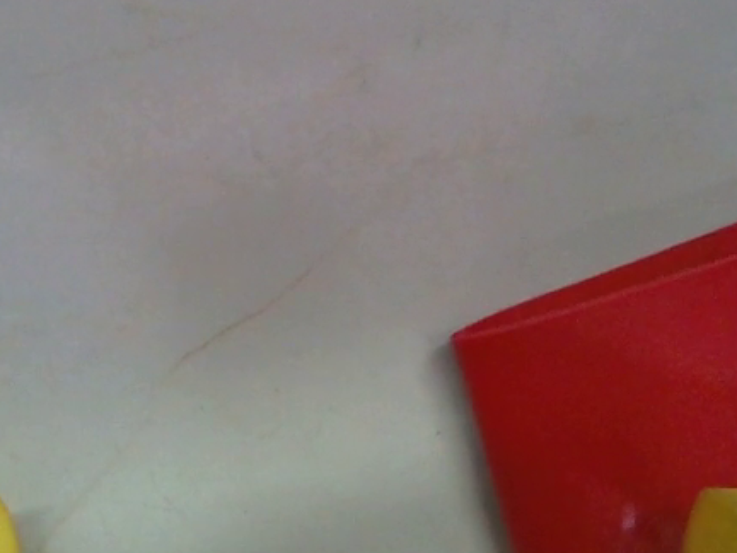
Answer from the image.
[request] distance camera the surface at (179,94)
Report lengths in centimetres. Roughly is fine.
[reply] Close to 10 centimetres.
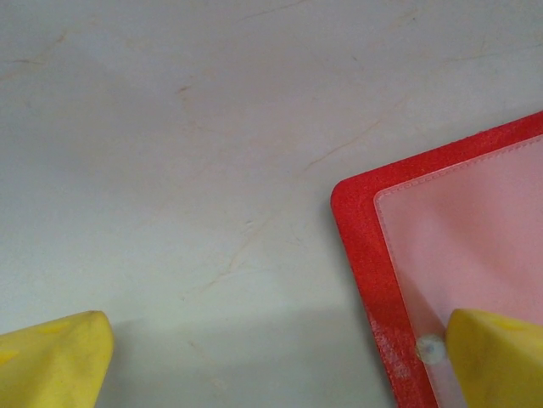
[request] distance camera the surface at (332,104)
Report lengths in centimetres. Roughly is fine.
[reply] Close to 10 centimetres.
